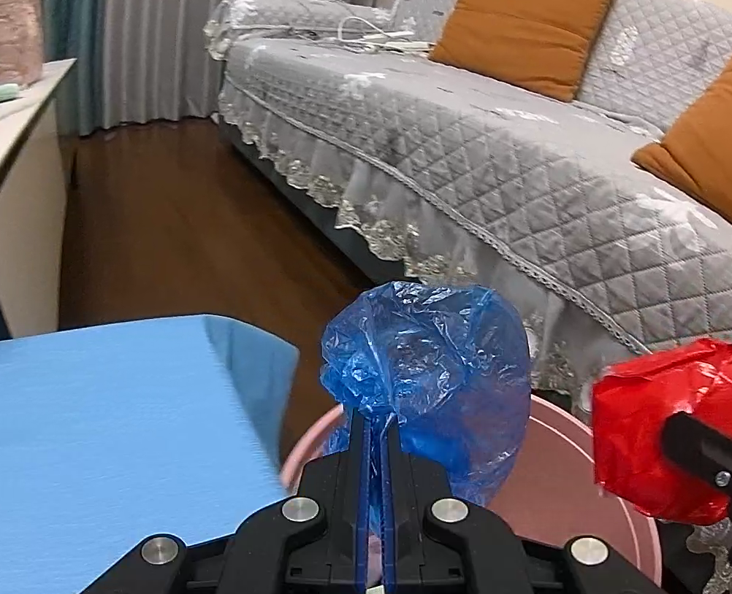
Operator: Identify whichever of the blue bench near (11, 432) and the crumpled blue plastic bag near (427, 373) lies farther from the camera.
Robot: The blue bench
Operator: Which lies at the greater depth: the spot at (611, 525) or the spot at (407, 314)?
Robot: The spot at (611, 525)
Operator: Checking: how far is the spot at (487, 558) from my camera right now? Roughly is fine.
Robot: 63 mm
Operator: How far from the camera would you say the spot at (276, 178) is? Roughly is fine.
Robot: 1111 mm
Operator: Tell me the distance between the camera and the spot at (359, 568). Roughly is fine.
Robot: 67 mm
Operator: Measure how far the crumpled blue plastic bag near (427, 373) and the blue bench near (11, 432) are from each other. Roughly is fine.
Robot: 226 mm
